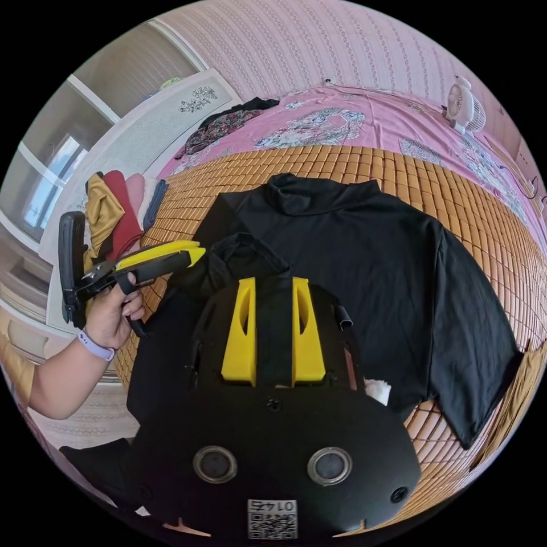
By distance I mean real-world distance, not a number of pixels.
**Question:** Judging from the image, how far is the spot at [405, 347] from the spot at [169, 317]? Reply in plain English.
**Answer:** The spot at [405, 347] and the spot at [169, 317] are 37.2 centimeters apart.

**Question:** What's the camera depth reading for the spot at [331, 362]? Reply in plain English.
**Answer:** The depth at the spot at [331, 362] is 6.1 centimeters.

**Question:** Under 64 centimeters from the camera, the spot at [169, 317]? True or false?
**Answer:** true

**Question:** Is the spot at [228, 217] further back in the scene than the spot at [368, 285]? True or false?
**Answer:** true

